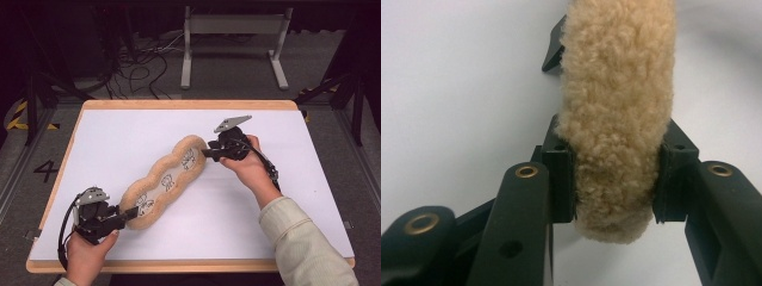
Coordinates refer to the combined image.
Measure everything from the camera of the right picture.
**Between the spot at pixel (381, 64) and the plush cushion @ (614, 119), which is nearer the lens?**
The plush cushion @ (614, 119) is in front.

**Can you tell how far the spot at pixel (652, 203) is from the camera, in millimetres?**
It's roughly 94mm from the lens.

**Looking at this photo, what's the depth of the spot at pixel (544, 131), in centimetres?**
Estimated at 18.1cm.

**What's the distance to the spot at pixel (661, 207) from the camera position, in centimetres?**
8.8cm, roughly.

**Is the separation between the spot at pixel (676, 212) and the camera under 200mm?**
yes

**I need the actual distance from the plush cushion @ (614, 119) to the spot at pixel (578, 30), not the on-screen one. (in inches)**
Approximately 1.2in.

